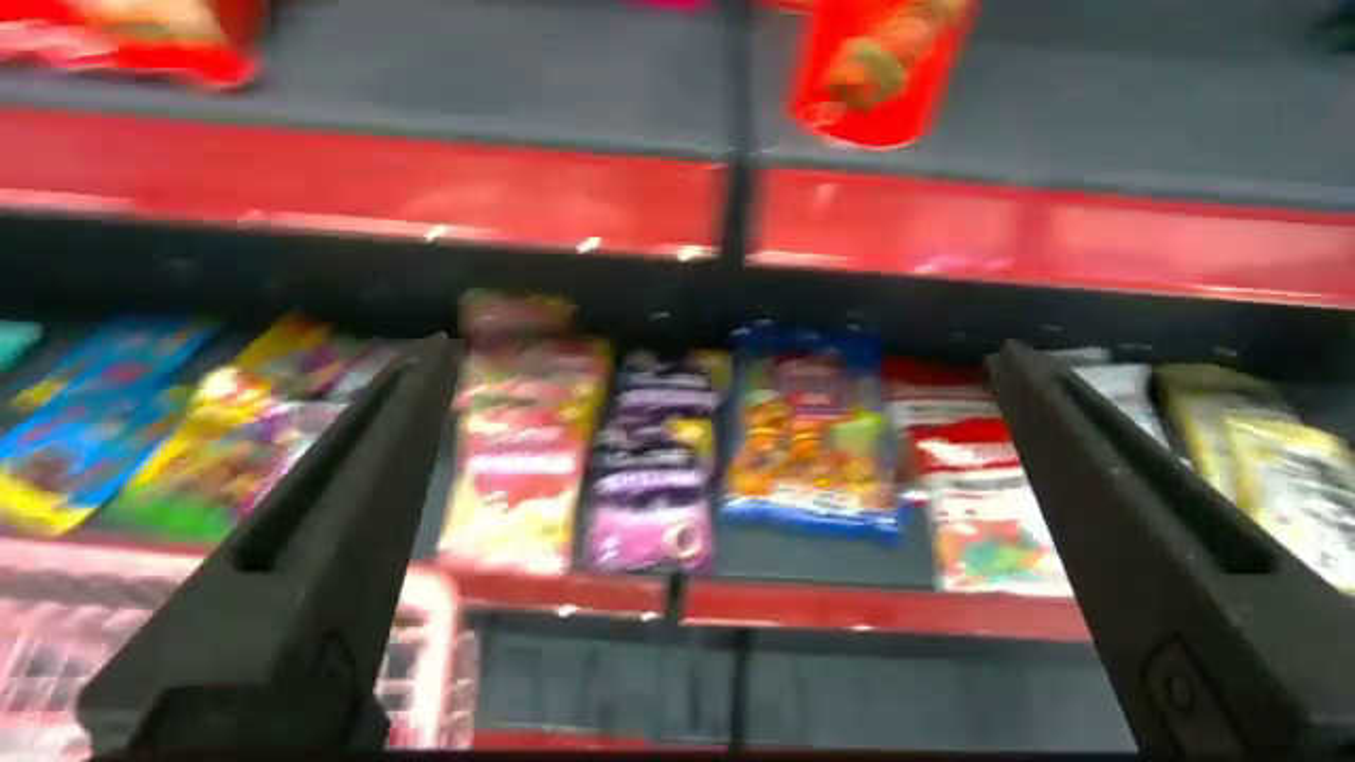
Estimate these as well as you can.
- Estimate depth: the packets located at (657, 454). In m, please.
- 0.661 meters
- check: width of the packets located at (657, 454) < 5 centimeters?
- no
